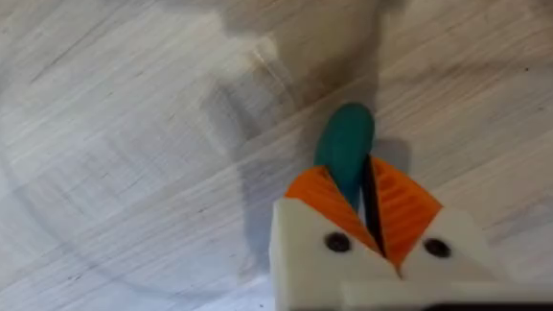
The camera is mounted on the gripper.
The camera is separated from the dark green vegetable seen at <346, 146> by 193 mm.
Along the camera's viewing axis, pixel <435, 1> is 197 mm out.
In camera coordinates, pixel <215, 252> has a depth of 239 mm.
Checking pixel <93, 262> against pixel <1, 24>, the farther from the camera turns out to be pixel <93, 262>.
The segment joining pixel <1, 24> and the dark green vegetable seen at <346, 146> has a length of 198 mm.
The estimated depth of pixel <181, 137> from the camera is 211 mm.
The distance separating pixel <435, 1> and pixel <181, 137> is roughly 164 mm.
